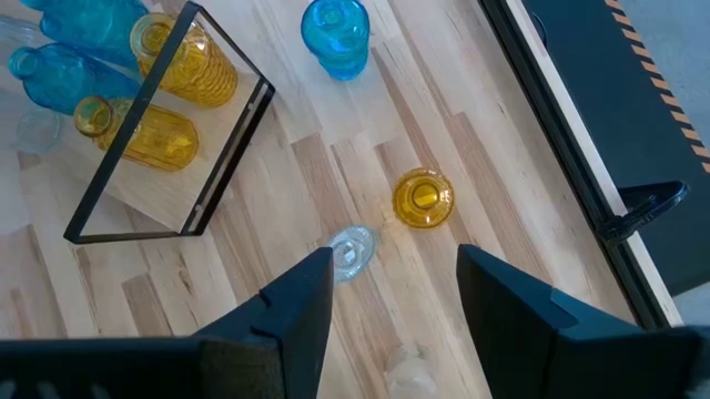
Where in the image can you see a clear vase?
(353, 249)

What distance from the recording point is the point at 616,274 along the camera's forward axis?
1.284ft

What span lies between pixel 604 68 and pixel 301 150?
1.255 m

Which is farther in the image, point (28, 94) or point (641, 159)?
point (641, 159)

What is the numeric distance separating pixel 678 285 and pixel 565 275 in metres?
1.108

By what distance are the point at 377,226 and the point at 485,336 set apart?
33.5 centimetres

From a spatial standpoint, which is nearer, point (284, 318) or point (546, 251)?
point (284, 318)

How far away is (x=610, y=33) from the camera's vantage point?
1.225 m

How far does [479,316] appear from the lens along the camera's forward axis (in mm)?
88

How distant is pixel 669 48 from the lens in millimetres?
1228

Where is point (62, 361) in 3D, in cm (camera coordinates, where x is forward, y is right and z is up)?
(3.5, -2.9, -1.6)

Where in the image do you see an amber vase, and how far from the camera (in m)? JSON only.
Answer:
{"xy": [422, 200], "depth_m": 0.325}

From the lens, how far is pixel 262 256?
43.2 cm

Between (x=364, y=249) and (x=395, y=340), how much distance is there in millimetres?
133

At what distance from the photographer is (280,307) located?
2.67 inches

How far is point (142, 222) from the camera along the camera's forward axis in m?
0.450

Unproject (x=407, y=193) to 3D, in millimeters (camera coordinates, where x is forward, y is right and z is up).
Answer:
(329, 42, 5)

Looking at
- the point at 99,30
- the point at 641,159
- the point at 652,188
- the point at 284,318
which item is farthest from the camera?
the point at 641,159

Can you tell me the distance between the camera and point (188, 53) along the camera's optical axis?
318mm
